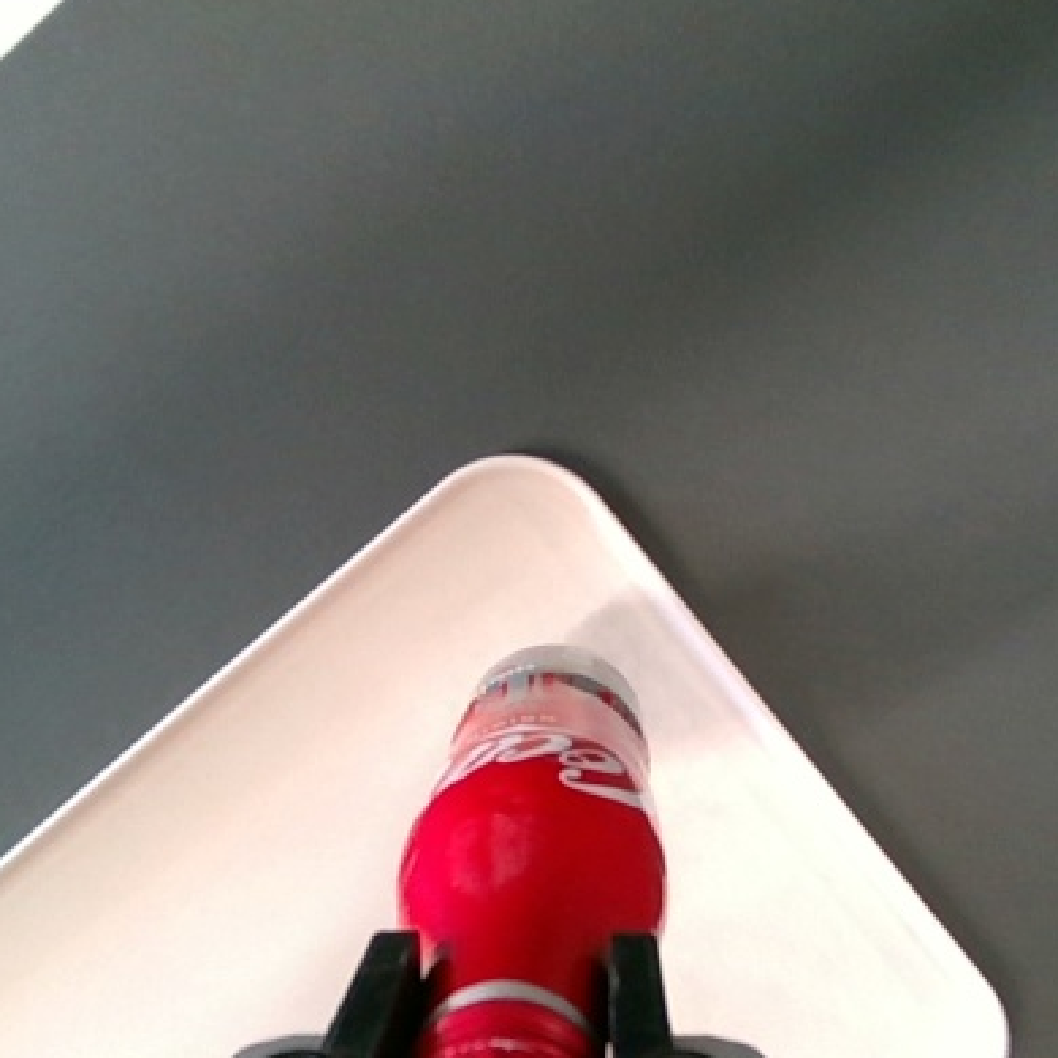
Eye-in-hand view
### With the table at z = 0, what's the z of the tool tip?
~0.184 m.

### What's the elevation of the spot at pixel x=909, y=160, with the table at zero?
~0.000 m.

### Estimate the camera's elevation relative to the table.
~0.331 m.

